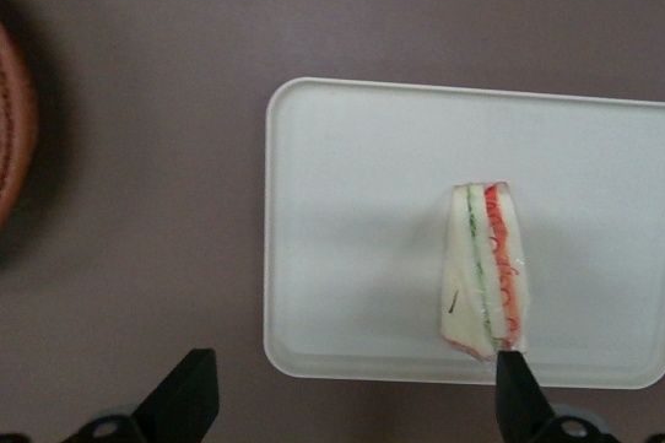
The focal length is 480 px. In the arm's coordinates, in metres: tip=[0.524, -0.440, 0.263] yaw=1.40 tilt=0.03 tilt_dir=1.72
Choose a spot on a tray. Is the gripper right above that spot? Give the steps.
Tray: at (356, 211)
Going straight down, the gripper lands at: (373, 217)
Offset right in the image ≈ -0.014 m
Offset up in the image ≈ 0.006 m
Image right, in the arm's axes = (cos(yaw), sin(yaw)) = (cos(1.40), sin(1.40)) = (0.170, 0.985)
Image up, in the arm's axes = (-sin(yaw), cos(yaw)) = (-0.985, 0.170)
Move = offset right * image right + offset up * image up = -0.014 * (0.170, 0.985) + 0.006 * (-0.985, 0.170) = (-0.008, -0.013) m
Target = tip + move = (0.524, -0.440) + (-0.008, -0.013) = (0.516, -0.453) m
Distance to move = sqrt((-0.008)^2 + (-0.013)^2) = 0.015 m
Lined up (within 0.02 m)? 0.015 < 0.02, so yes
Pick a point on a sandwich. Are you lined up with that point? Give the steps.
Sandwich: at (486, 271)
Going straight down, the gripper lands at: (373, 217)
Offset right in the image ≈ 0.089 m
Offset up in the image ≈ -0.035 m
Image right, in the arm's axes = (cos(yaw), sin(yaw)) = (cos(1.40), sin(1.40)) = (0.170, 0.985)
Image up, in the arm's axes = (-sin(yaw), cos(yaw)) = (-0.985, 0.170)
Move = offset right * image right + offset up * image up = 0.089 * (0.170, 0.985) + (-0.035) * (-0.985, 0.170) = (0.050, 0.082) m
Target = tip + move = (0.524, -0.440) + (0.050, 0.082) = (0.574, -0.358) m
Distance to move = sqrt(0.050^2 + 0.082^2) = 0.096 m
Lined up (within 0.02 m)? 0.096 >= 0.02, so no
